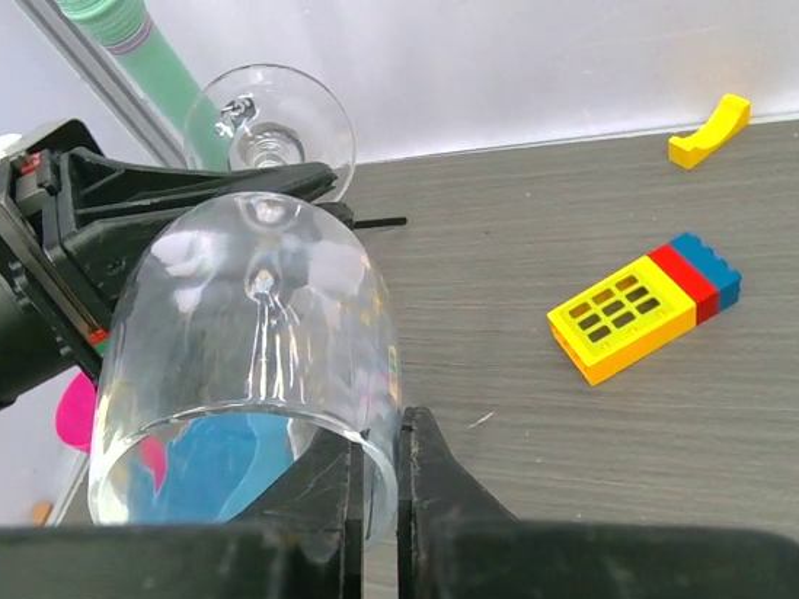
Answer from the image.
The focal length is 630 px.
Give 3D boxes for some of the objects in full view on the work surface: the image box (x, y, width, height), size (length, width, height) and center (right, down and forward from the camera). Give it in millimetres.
1. yellow curved toy block: [668, 95, 83, 75], [81, 28, 24], [292, -153, 599] mm

